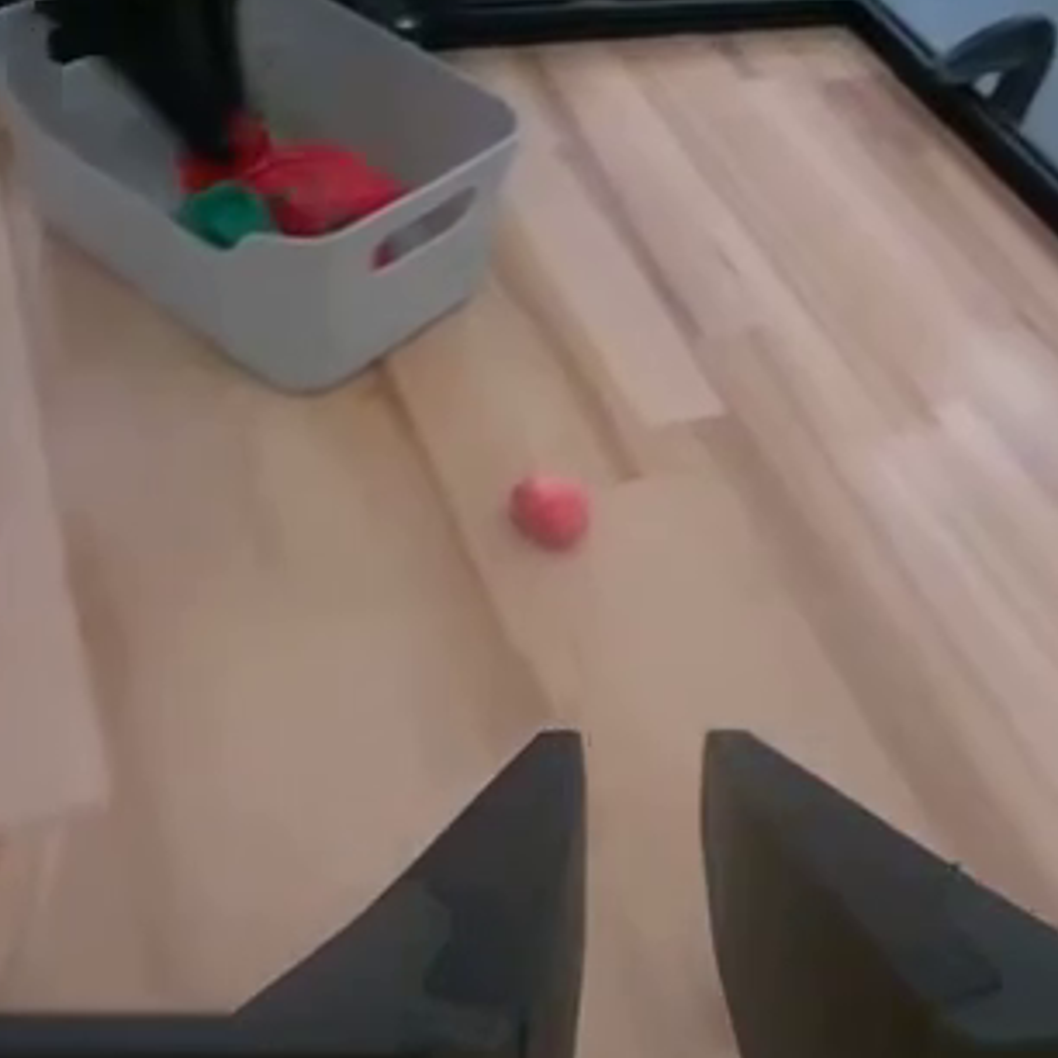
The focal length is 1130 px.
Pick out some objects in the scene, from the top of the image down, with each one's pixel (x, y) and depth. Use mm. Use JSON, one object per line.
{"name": "red object", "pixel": [309, 188], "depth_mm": 469}
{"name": "green object", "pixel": [223, 216], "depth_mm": 450}
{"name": "red object", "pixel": [551, 509], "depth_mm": 419}

